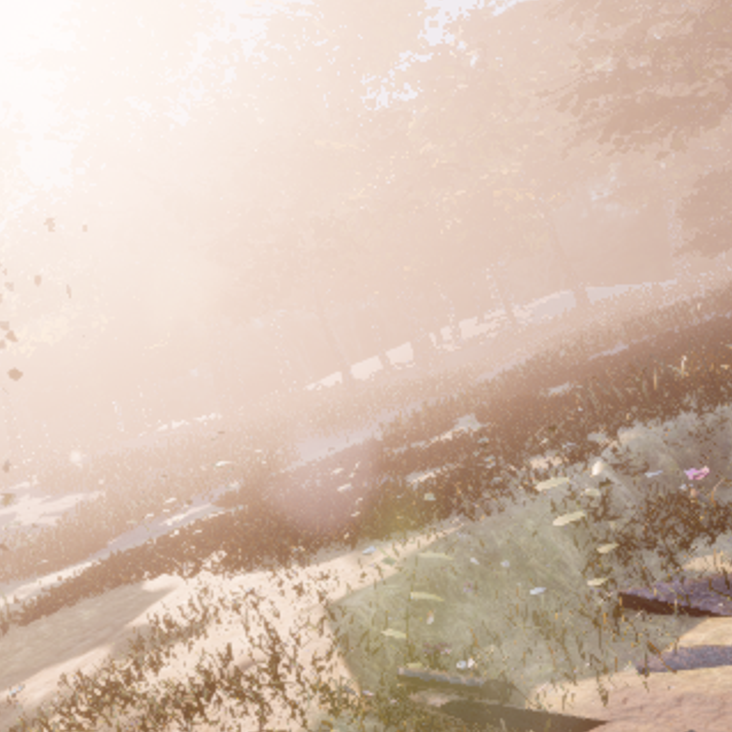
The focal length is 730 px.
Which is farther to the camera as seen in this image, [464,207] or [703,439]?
[464,207]

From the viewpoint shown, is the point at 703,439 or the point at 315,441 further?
the point at 315,441

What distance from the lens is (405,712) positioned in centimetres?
837

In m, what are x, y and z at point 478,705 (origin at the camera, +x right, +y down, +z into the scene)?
(1.07, 3.45, 7.73)

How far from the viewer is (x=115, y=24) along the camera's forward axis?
58.8 metres

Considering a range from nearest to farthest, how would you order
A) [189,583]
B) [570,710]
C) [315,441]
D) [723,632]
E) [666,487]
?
1. [570,710]
2. [723,632]
3. [666,487]
4. [189,583]
5. [315,441]

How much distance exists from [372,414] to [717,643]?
40220 millimetres

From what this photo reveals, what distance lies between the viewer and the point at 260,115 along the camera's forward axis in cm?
6293

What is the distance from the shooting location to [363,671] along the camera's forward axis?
31.1 ft

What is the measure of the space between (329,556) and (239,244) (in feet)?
136

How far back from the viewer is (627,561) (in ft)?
37.1

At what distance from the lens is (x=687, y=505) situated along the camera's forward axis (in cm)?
1265

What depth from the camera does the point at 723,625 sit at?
29.3ft

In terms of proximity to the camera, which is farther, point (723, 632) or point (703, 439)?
point (703, 439)

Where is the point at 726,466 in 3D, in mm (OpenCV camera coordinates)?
(6278, 1822, 14470)

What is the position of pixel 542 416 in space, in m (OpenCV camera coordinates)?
(4.51, 1.36, 20.75)

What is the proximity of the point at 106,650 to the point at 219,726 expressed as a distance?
5.82 metres

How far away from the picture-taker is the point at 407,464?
20381 mm

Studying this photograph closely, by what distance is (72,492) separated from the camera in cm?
4106

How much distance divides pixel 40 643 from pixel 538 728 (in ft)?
38.4

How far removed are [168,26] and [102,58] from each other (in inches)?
311

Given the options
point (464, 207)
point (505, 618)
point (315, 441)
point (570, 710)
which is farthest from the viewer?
point (464, 207)

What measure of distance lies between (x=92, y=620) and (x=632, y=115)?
1527 inches
